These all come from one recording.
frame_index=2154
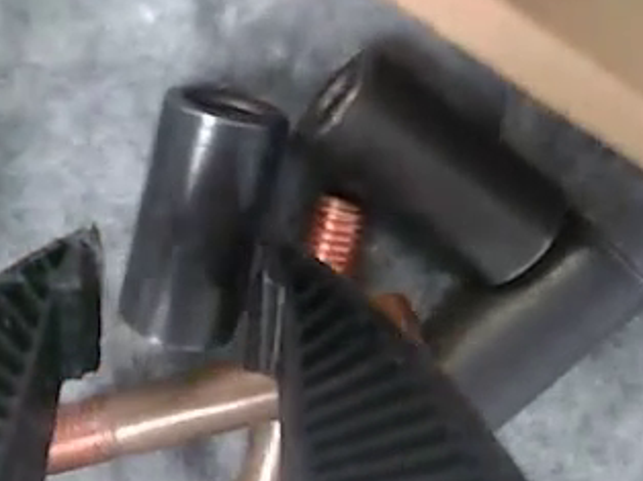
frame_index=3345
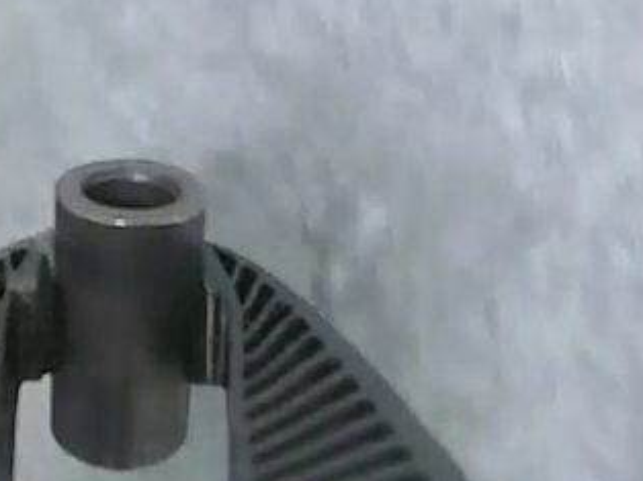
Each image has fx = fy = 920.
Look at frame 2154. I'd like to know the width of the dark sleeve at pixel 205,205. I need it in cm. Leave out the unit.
1.7
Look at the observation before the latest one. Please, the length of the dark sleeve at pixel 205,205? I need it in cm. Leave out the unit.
3.7
